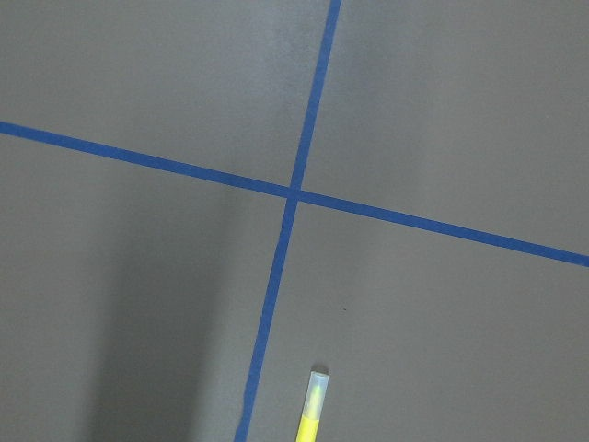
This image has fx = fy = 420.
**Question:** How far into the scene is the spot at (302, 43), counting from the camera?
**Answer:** 395 millimeters

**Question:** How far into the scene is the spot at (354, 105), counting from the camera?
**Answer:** 393 millimeters

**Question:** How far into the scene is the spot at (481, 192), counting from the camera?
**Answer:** 395 millimeters

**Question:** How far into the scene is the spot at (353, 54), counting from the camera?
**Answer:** 398 millimeters

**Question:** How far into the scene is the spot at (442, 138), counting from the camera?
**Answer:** 397 millimeters

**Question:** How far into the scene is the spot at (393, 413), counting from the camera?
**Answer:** 371 millimeters

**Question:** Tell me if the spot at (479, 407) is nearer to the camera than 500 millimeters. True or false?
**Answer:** true

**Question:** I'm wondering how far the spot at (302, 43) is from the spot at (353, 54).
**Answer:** 49 millimeters

